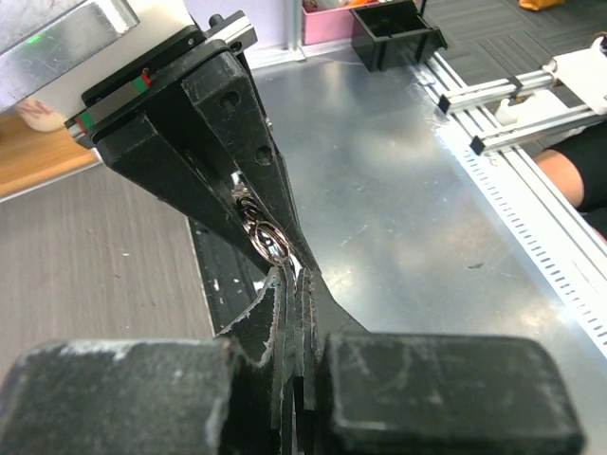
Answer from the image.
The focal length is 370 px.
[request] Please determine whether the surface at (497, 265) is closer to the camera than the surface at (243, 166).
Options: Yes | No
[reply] No
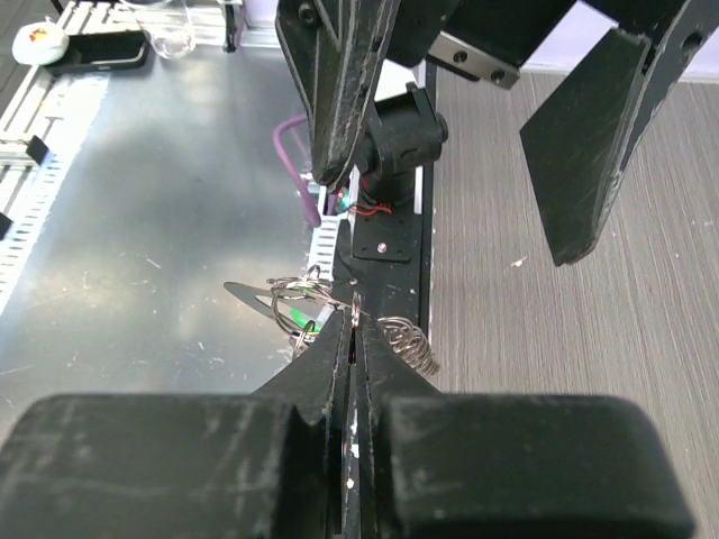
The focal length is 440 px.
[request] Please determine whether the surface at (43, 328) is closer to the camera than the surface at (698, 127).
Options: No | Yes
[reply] Yes
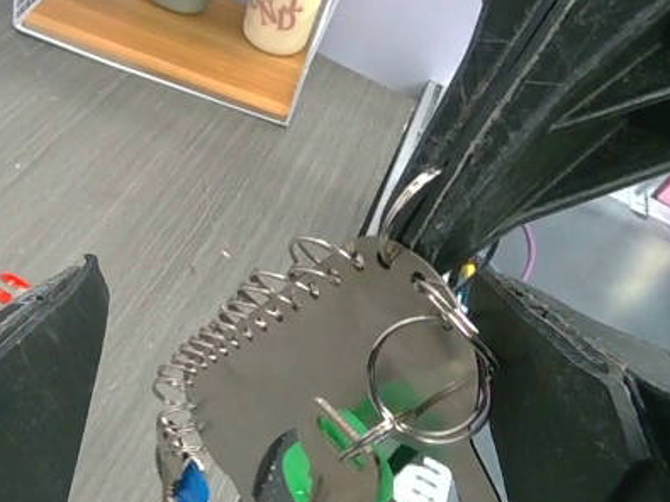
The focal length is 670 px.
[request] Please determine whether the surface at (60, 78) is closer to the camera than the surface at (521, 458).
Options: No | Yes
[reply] No
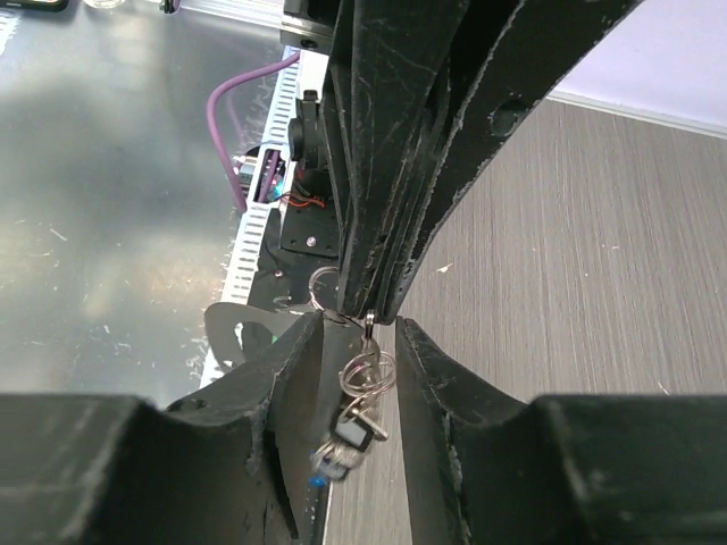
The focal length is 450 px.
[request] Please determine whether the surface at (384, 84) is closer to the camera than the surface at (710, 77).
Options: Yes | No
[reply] Yes
